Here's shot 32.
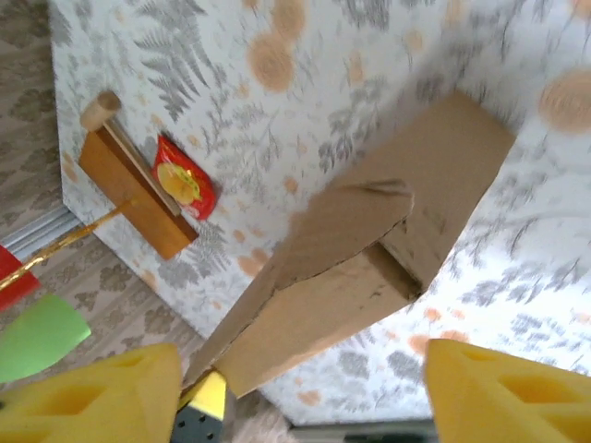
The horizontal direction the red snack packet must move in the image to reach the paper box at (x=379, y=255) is right.
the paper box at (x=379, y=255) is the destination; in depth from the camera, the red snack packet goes closer
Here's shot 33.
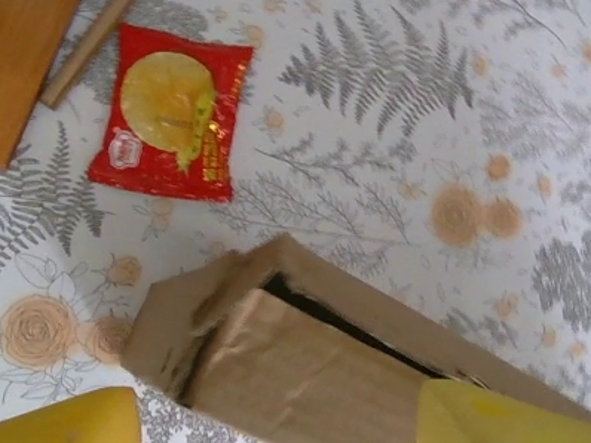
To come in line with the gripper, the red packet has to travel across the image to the right.
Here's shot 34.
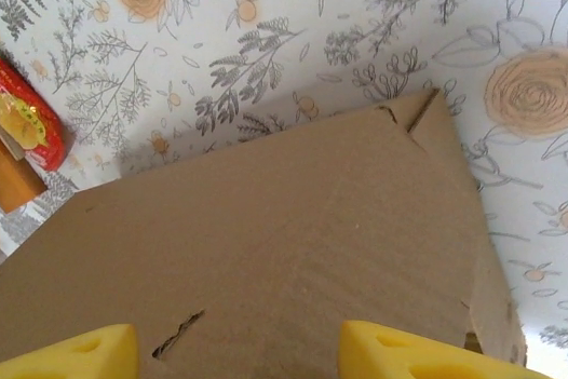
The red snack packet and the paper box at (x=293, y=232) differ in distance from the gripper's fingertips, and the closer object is the paper box.
